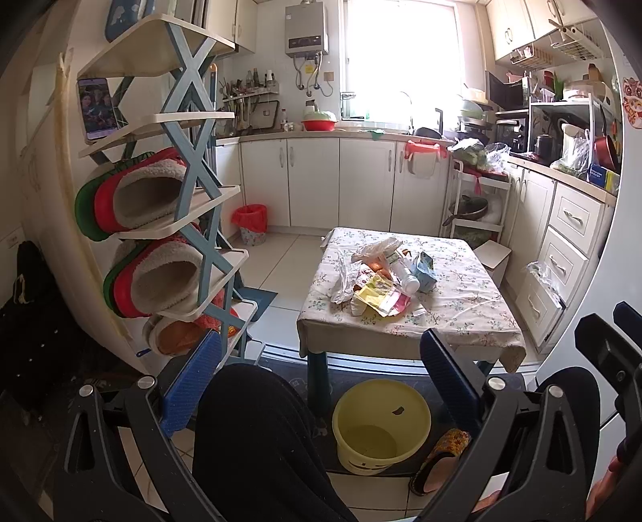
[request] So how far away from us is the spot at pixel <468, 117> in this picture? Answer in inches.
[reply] 54.5 inches
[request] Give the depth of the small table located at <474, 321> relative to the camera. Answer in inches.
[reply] 18.4 inches
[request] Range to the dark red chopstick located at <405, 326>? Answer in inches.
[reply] not visible
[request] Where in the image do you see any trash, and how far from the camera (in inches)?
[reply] <381, 278>, 23.1 inches
